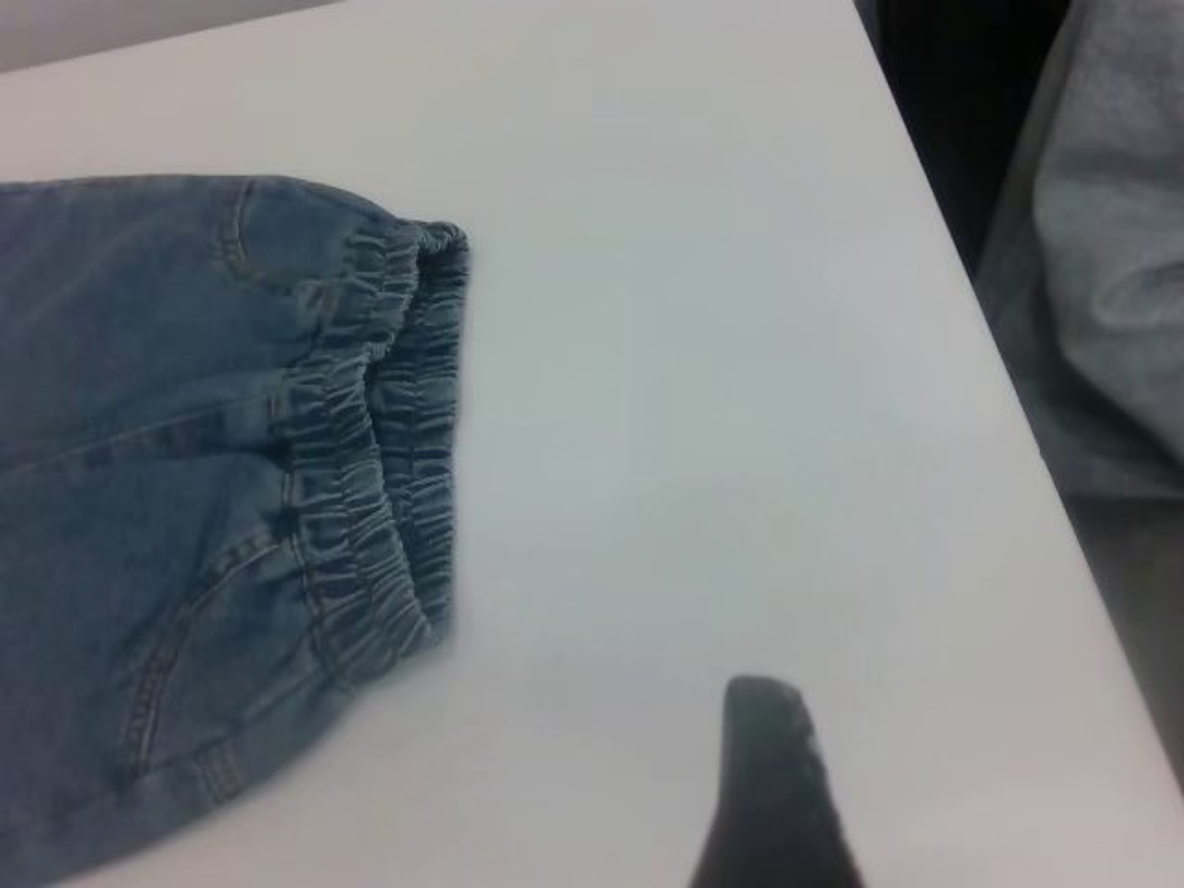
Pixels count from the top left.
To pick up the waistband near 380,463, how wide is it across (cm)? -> 6.9 cm
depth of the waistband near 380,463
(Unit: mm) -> 473 mm
